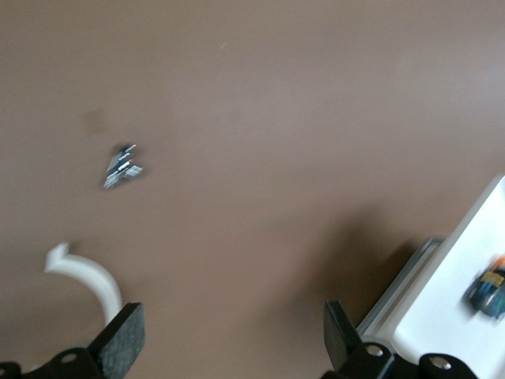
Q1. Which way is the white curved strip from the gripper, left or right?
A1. Should be left.

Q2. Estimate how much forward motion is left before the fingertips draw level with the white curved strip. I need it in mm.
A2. About 234 mm.

